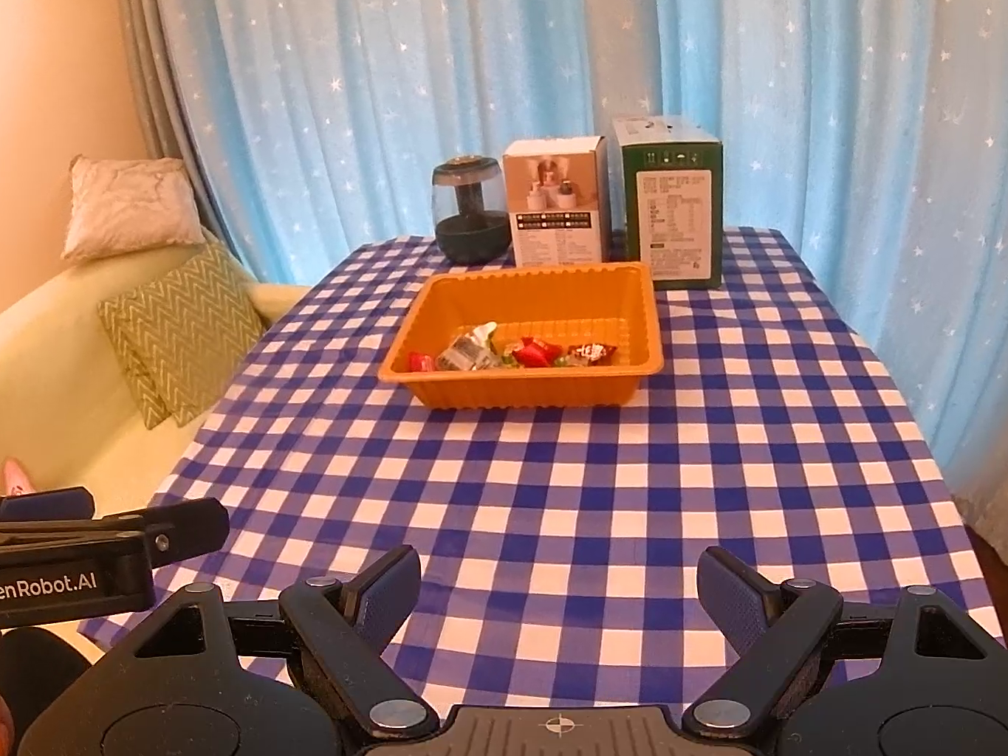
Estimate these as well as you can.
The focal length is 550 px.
Input: Suppose the fingers open to 70 cm. Is the orange plastic tray at (566, 306) narrow enough to slip between them?
Output: Yes.
Input: Picture-wise, is the orange plastic tray at (566, 306) up or down from the taller green carton at (673, 166)?
Output: Down.
Input: For the taller green carton at (673, 166) to end up horizontally centred in the image, which way sideways does it need to move?
Output: Left.
